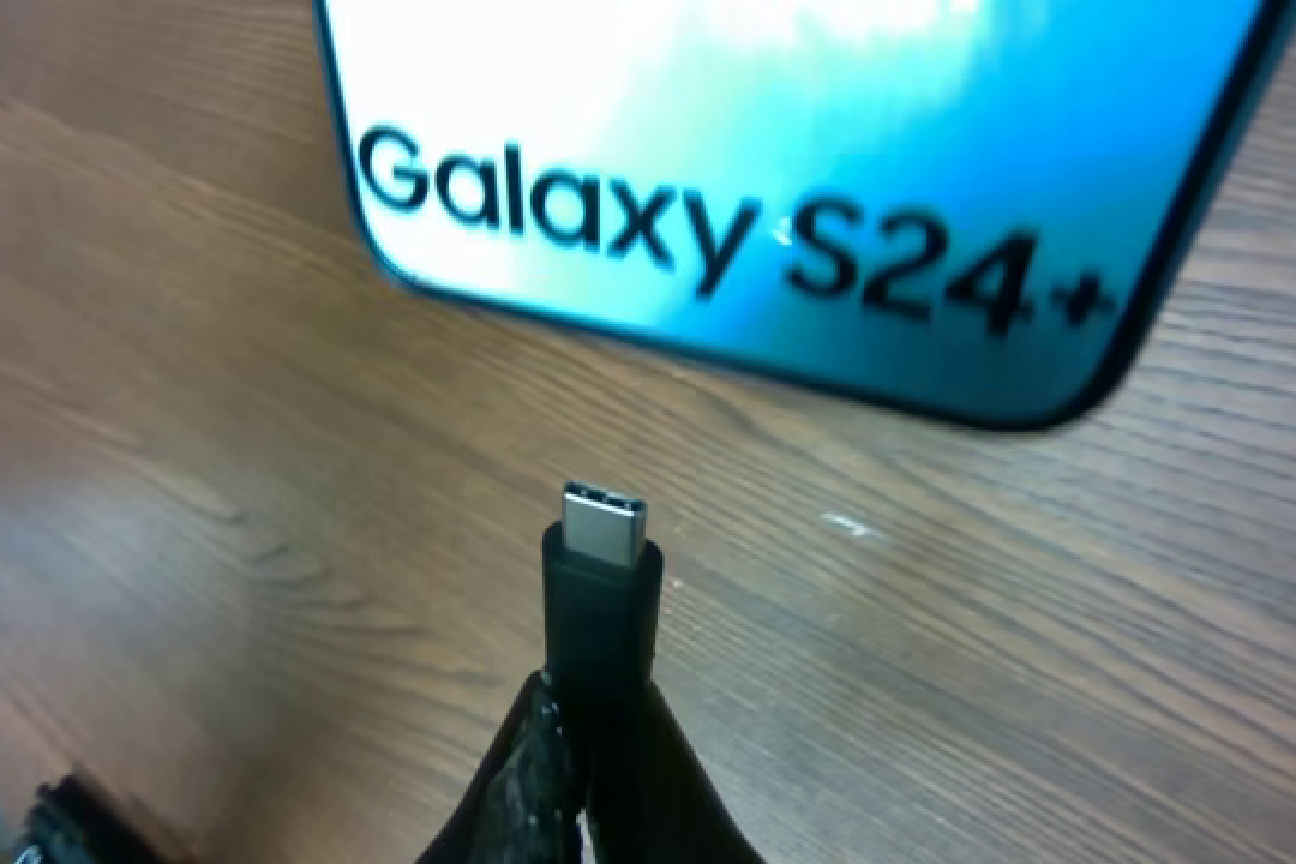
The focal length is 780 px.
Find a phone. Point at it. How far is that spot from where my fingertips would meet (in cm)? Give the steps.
Where the fingertips would meet: pixel (610, 715), depth ≈ 9.5 cm
Phone: pixel (855, 195), depth ≈ 5.7 cm
Ahead = object depth - fingertip depth = 5.7 - 9.5 = -3.8 cm
Right of the fingertips ≈ 1.8 cm
Down from the fingertips ≈ -5.2 cm
Total distance = sqrt(ahead^2 + right^2 + down^2) = sqrt((-3.8)^2 + 1.8^2 + (-5.2)^2) = 6.7 cm
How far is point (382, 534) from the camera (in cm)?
39.3
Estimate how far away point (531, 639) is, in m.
0.36
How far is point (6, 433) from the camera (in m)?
0.53
